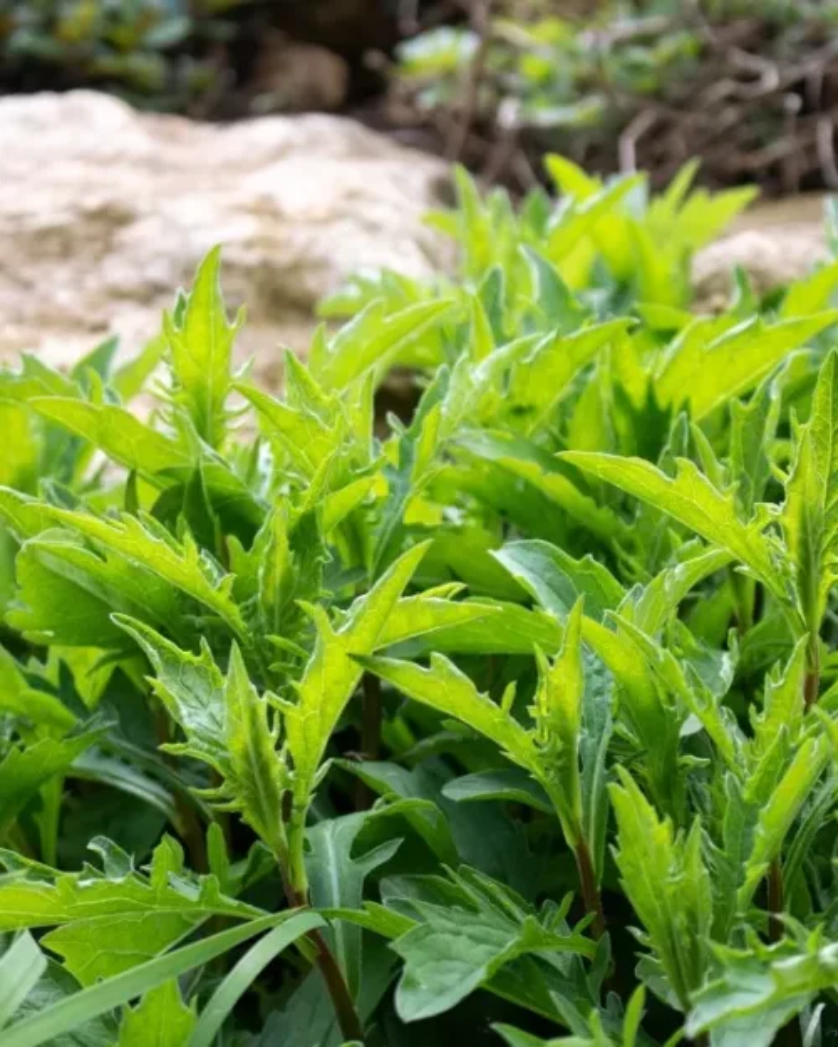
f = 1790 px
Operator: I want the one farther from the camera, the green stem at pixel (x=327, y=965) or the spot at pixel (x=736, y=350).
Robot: The spot at pixel (x=736, y=350) is farther.
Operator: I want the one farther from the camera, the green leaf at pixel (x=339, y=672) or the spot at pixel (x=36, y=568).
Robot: The spot at pixel (x=36, y=568) is farther.
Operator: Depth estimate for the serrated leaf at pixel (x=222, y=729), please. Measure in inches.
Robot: The depth is 18.9 inches.
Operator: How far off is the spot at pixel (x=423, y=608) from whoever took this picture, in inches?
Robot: Approximately 19.5 inches.
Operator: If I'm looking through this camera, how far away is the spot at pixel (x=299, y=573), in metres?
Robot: 0.534 metres, roughly.
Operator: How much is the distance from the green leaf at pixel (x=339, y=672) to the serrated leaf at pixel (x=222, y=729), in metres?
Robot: Around 0.035 metres.
